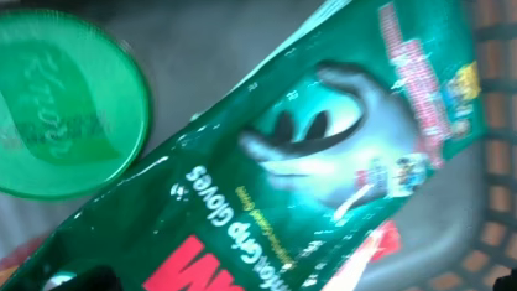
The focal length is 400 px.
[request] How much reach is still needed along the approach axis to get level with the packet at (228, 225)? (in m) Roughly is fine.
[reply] about 0.08 metres
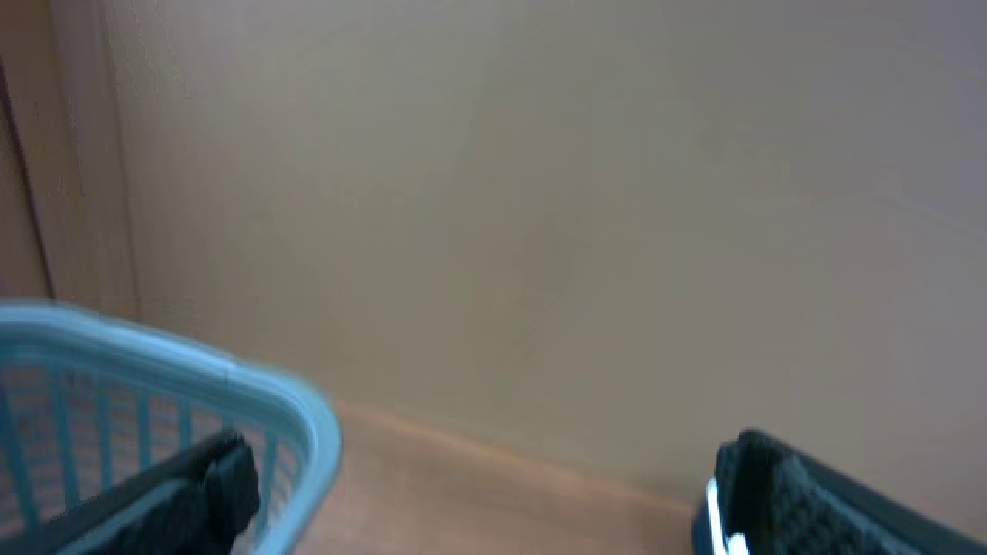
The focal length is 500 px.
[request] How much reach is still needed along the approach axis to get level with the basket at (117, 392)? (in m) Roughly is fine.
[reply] about 0.21 metres
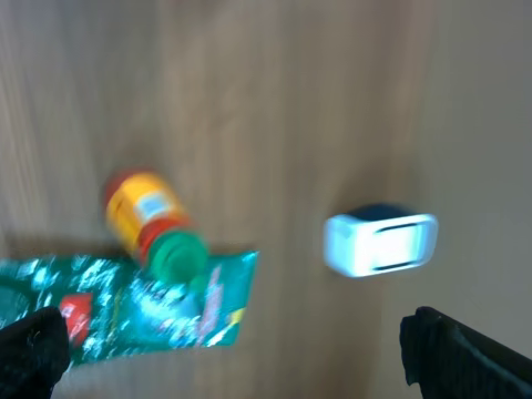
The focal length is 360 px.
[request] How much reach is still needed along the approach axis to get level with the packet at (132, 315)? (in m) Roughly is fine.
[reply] about 0.23 metres
